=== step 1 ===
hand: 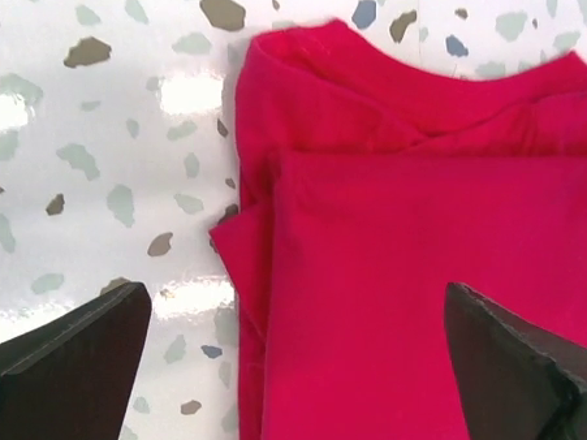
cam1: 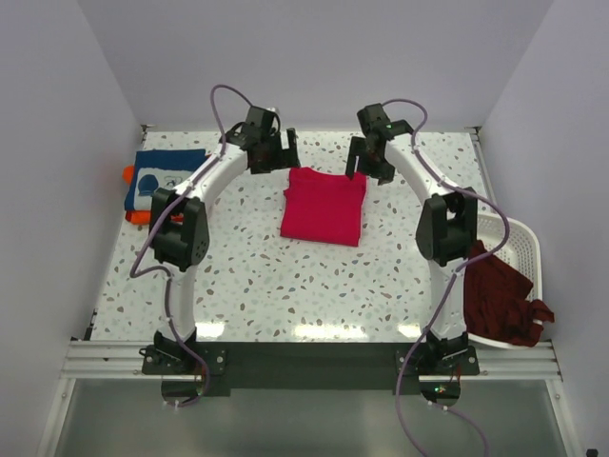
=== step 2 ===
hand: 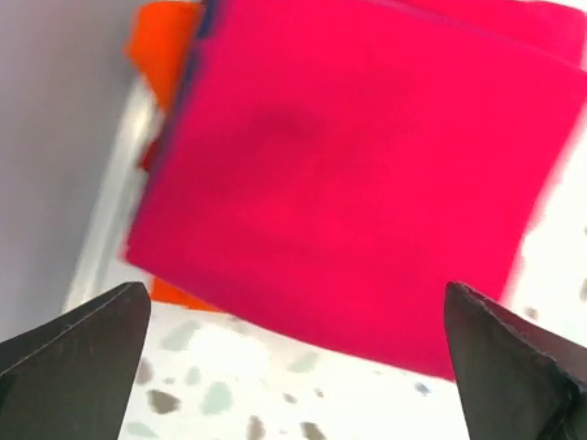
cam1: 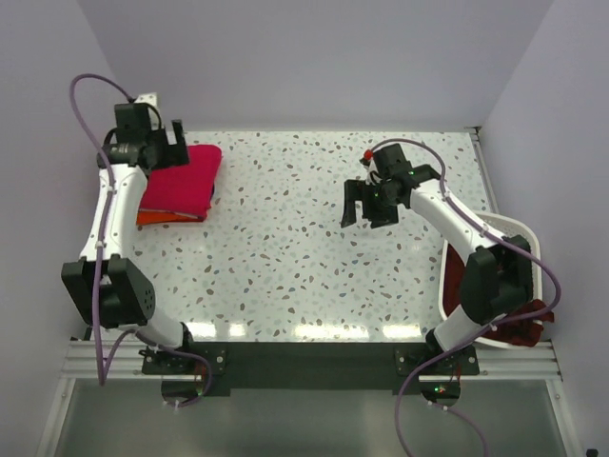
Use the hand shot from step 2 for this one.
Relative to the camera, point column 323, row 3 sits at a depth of twenty-six centimetres.
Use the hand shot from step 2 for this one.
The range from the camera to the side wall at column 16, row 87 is twenty-five centimetres.
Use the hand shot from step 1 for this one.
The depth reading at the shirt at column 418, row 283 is twenty-five centimetres.
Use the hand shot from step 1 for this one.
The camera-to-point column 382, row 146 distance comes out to twenty-five centimetres.
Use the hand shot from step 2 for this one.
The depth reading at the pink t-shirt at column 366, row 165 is twenty-eight centimetres.
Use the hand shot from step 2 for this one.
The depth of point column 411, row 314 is twenty-nine centimetres.
